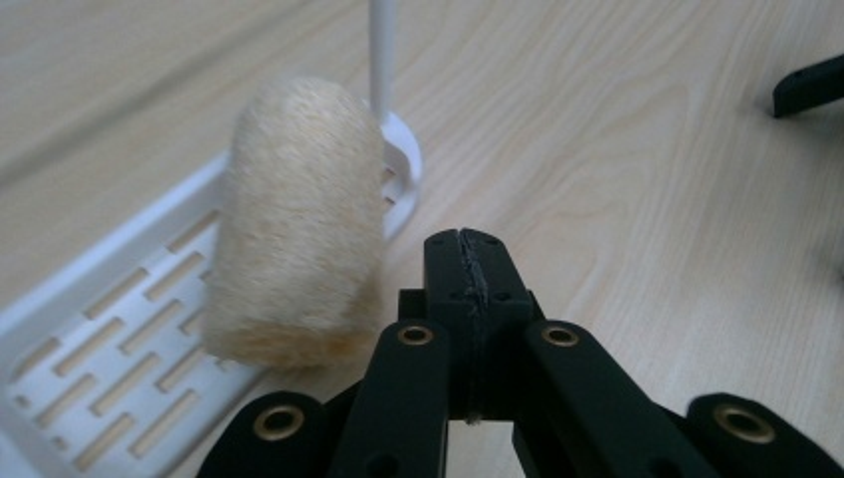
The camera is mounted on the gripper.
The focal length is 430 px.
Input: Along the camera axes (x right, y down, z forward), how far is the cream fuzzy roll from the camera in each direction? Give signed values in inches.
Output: [-1.3, -0.3, 4.6]
